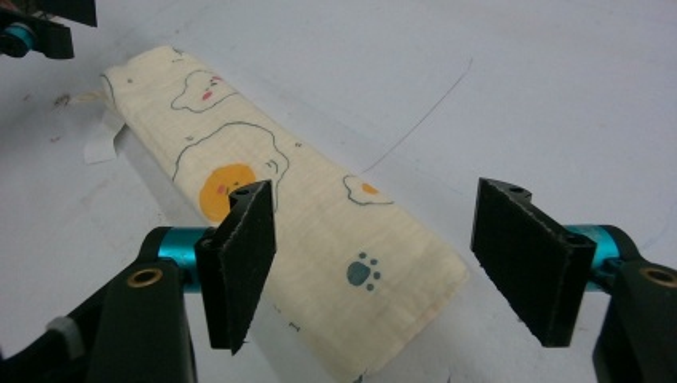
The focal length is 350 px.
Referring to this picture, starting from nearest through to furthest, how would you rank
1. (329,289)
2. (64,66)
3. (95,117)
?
(329,289) < (95,117) < (64,66)

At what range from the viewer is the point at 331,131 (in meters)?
0.23

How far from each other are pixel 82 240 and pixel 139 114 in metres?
0.09

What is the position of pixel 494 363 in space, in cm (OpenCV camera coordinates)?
(6.5, 7.1, 14.3)

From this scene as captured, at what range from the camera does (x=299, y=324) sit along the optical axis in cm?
13.9

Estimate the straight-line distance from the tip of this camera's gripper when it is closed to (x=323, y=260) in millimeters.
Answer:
49

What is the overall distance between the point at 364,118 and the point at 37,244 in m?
0.24

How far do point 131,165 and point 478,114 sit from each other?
0.24m

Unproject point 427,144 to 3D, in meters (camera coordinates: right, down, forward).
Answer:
(0.053, -0.028, 0.208)

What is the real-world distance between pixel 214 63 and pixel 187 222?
0.16 meters

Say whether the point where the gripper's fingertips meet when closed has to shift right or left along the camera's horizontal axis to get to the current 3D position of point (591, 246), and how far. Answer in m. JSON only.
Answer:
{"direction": "right", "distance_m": 0.039}

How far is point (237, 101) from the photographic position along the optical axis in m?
0.23

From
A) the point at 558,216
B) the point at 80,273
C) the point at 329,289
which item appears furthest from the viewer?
the point at 80,273

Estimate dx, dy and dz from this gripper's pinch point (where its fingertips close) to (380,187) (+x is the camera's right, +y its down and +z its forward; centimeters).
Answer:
(1.6, -0.9, 8.6)

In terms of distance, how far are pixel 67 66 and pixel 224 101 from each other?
10.09 inches

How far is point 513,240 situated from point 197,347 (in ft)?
0.52

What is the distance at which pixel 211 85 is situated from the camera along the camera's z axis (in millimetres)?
247

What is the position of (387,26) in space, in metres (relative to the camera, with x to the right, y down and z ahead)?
(0.040, -0.133, 0.278)

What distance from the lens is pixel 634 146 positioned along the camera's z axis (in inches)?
7.07

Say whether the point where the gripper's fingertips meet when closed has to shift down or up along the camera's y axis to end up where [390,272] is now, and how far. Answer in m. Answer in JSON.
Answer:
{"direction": "down", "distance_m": 0.027}

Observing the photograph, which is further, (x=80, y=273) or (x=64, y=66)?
(x=64, y=66)

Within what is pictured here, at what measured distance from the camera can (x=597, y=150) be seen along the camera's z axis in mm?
182

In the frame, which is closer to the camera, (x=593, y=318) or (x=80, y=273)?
(x=593, y=318)

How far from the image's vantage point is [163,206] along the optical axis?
227 millimetres

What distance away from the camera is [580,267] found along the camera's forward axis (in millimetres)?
67

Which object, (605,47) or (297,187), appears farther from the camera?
(605,47)

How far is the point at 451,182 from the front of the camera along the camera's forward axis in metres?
0.19
